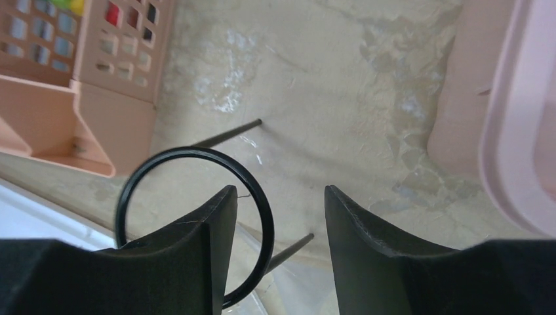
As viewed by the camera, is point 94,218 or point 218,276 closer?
point 218,276

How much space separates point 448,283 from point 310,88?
22.3 cm

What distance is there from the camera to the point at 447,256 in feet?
0.140

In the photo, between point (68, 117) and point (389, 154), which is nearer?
point (389, 154)

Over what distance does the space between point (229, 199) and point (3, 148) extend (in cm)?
25.5

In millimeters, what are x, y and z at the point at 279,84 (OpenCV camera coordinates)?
(-3, -69, 254)

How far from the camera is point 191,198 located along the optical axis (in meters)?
0.268

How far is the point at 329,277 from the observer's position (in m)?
0.252

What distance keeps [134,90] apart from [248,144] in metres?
0.104

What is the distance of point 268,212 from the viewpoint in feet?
0.428

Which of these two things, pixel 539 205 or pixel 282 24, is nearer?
pixel 539 205

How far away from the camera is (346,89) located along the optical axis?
0.246 m

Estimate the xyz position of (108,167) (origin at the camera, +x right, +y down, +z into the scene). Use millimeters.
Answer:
(-165, 4, 267)

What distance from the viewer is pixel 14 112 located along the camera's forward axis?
22.2 centimetres

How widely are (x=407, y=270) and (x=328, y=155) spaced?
0.203m

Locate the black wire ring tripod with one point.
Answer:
(191, 151)

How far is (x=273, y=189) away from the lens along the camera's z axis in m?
0.257

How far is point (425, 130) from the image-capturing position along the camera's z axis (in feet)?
0.782
